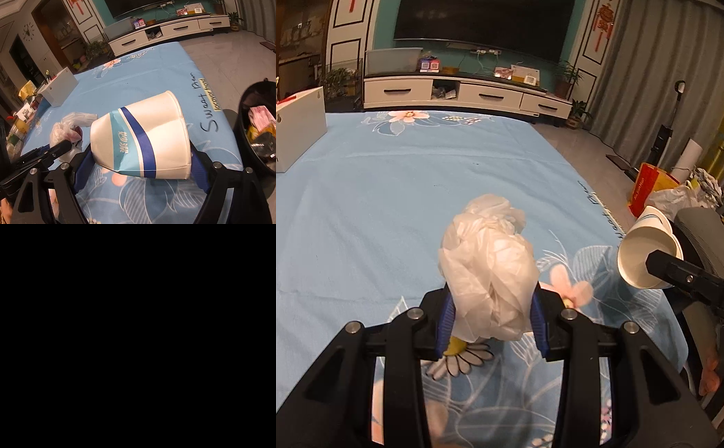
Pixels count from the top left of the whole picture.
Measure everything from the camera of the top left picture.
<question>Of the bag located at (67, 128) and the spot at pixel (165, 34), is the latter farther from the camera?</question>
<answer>yep</answer>
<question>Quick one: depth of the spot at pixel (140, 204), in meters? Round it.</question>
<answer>0.14 meters</answer>
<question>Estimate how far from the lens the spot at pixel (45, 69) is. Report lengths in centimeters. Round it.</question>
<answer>232 centimeters</answer>
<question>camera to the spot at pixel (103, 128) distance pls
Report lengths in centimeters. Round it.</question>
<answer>11 centimeters</answer>
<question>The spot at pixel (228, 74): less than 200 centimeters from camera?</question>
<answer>yep</answer>
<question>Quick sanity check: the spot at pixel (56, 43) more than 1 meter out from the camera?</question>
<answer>yep</answer>
